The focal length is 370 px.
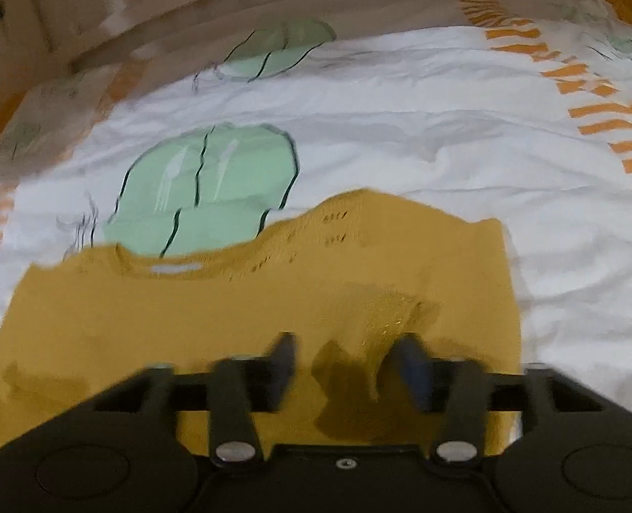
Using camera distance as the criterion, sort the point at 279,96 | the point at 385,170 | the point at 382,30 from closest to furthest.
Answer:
the point at 385,170 < the point at 279,96 < the point at 382,30

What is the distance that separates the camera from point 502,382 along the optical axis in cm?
8.1

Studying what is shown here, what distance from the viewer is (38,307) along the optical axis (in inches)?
11.17

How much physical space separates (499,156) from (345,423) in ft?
0.706

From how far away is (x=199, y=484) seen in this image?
0.050 m

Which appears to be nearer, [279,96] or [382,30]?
[279,96]

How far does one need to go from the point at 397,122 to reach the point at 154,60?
81.3 cm

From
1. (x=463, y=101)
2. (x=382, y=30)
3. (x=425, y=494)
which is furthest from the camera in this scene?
(x=382, y=30)

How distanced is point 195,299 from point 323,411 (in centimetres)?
12.0

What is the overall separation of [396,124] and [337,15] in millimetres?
519

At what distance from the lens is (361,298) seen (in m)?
0.190

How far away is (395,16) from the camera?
62.1 centimetres

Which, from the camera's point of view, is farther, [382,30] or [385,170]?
[382,30]

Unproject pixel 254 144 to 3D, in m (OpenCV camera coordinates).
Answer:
(-0.058, -0.104, 0.337)

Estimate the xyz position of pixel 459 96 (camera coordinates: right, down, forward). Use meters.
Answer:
(0.139, -0.160, 0.329)

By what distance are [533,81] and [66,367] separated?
1.599 ft

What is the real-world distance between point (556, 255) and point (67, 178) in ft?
1.817

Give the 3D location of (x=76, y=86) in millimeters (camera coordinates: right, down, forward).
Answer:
(-655, -449, 783)

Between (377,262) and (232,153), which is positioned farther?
(232,153)

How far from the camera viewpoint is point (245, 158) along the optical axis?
12.89 inches

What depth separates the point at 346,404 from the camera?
152 mm

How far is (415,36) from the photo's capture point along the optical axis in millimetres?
520

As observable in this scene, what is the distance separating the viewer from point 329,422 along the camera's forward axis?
14.9 cm
